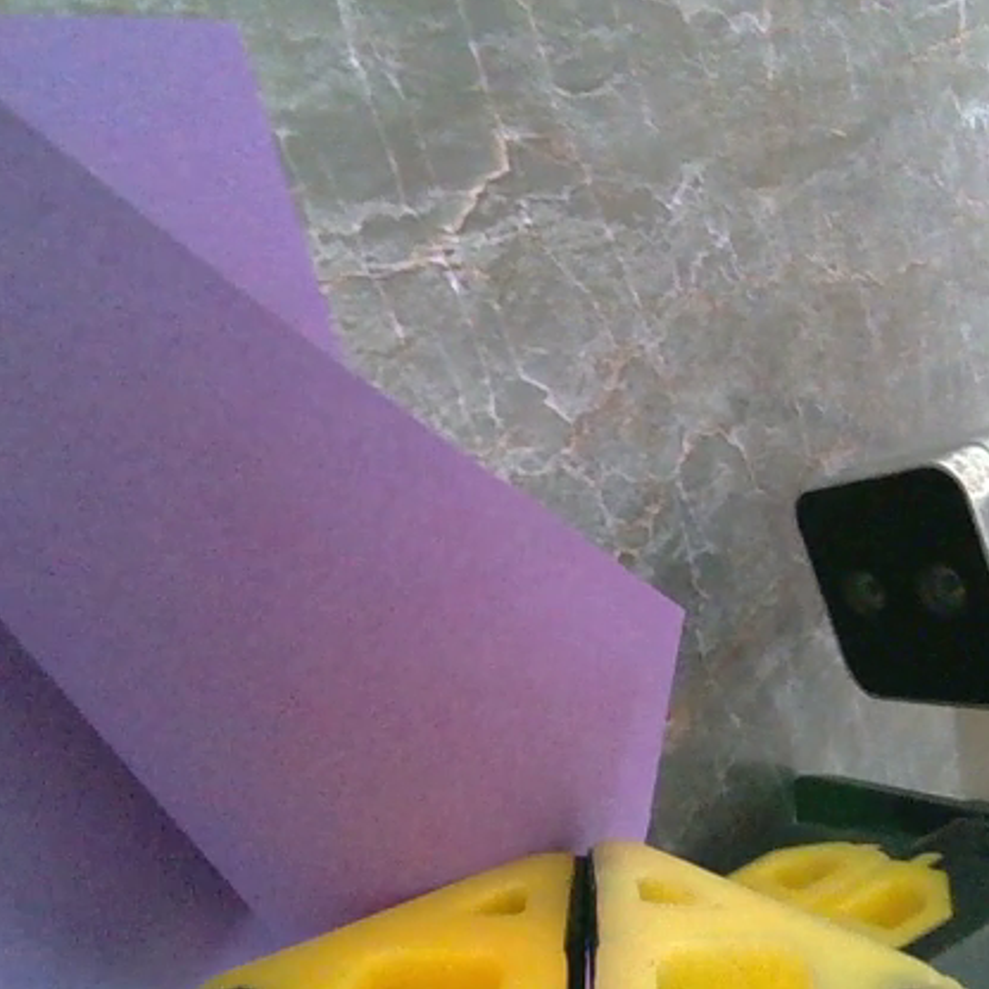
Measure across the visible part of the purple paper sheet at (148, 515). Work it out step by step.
True size ≈ 3.2 cm
Edge pixels: (38, 662), (291, 328)
Apparent size = √((291 - 38)² + (662 - 328)²) = 419 px
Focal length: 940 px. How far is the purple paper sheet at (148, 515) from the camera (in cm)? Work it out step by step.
Distance from the camera = focal length · true size / apparent size = 940 · 3.2 / 419 = 7.2 cm
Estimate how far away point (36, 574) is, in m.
0.07
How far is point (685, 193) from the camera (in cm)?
16.7
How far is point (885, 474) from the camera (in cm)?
14.9
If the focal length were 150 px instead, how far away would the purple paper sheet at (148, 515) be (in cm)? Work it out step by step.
Distance from the camera = focal length · true size / apparent size = 150 · 3.2 / 419 = 1.1 cm
